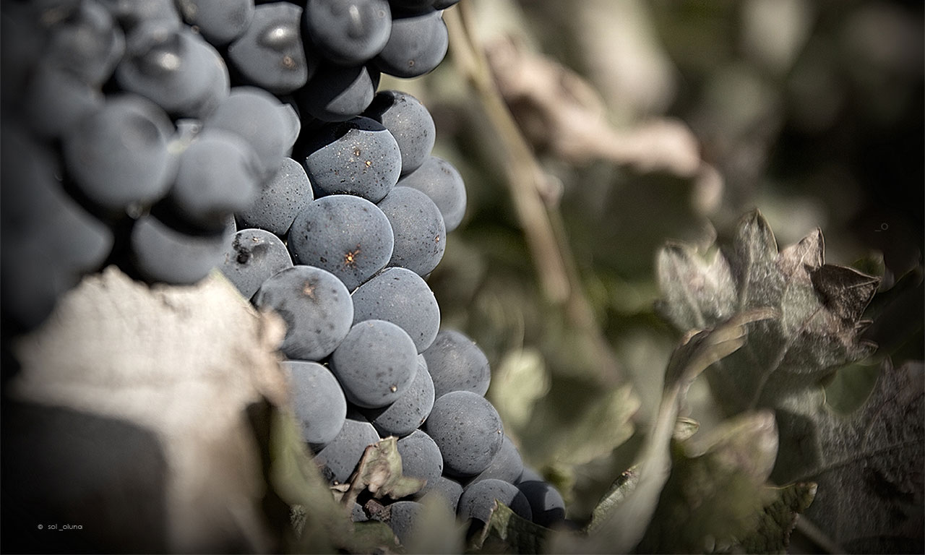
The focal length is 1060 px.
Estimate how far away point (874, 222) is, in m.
0.31
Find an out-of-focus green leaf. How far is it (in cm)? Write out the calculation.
Position in the image: (518, 386)
Endpoints: (508, 428), (528, 349)
Apparent size = sqrt((528 - 508)^2 + (428 - 349)^2) = 81 px
Physical size: about 1.7 cm
Depth = focal length * physical size / apparent size = 1060 * 1.7 / 81 = 22.2 cm
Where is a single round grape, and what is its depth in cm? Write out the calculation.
Position in the image: (121, 152)
Endpoints: (97, 204), (146, 99)
Apparent size = sqrt((146 - 97)^2 + (204 - 99)^2) = 116 px
Physical size: about 1.3 cm
Depth = focal length * physical size / apparent size = 1060 * 1.3 / 116 = 11.9 cm
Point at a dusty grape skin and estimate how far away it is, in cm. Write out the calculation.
Position in the image: (342, 238)
Endpoints: (291, 225), (392, 250)
Apparent size = sqrt((392 - 291)^2 + (250 - 225)^2) = 104 px
Physical size: about 1.4 cm
Depth = focal length * physical size / apparent size = 1060 * 1.4 / 104 = 14.3 cm
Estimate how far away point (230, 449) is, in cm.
13.1
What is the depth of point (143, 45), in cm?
12.3
